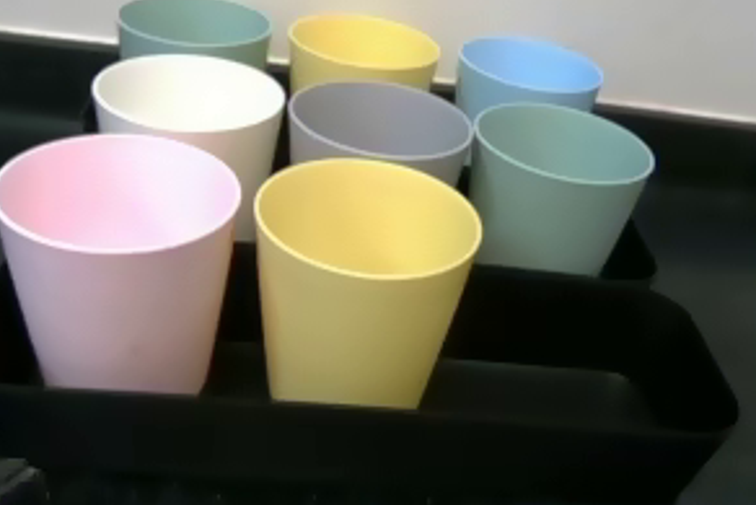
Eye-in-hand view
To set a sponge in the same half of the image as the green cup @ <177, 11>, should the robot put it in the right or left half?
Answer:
left
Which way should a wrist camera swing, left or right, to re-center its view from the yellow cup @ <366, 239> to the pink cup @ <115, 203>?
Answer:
left
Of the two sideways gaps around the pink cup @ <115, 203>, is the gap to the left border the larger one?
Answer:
no
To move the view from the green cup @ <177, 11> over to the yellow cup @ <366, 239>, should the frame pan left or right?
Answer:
right
